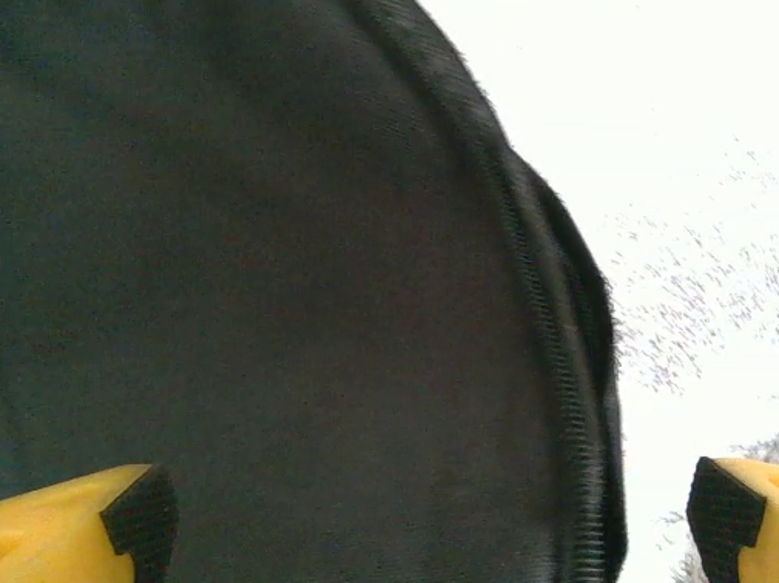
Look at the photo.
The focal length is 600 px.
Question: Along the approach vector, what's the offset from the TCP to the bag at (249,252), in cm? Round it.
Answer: around 7 centimetres

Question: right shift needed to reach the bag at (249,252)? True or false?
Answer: false

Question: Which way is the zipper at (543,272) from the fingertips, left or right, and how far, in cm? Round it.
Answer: right by 3 centimetres

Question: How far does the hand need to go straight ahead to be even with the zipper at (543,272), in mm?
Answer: around 59 millimetres

